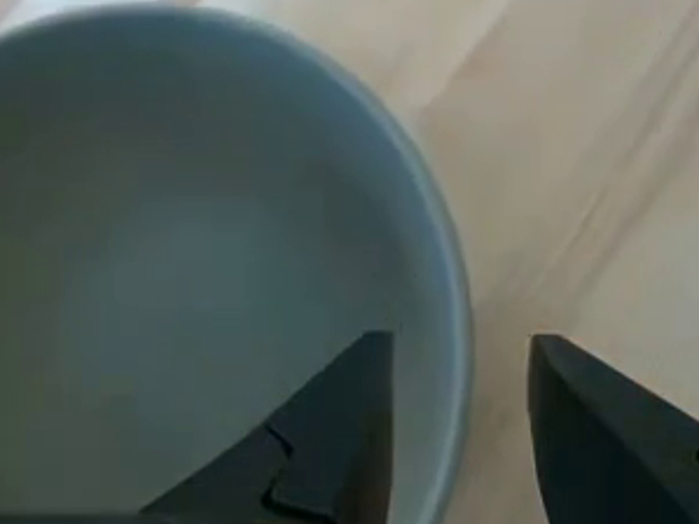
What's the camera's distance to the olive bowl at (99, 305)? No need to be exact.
It's about 20 centimeters away.
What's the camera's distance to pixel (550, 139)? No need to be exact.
It's about 21 centimeters away.
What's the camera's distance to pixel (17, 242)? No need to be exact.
It's about 19 centimeters away.
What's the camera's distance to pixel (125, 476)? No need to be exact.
It's about 19 centimeters away.
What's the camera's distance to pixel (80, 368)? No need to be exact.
It's about 20 centimeters away.
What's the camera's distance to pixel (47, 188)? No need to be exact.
It's about 19 centimeters away.
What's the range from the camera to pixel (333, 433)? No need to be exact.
About 7 centimeters from the camera.
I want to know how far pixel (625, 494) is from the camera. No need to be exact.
Approximately 7 centimeters.
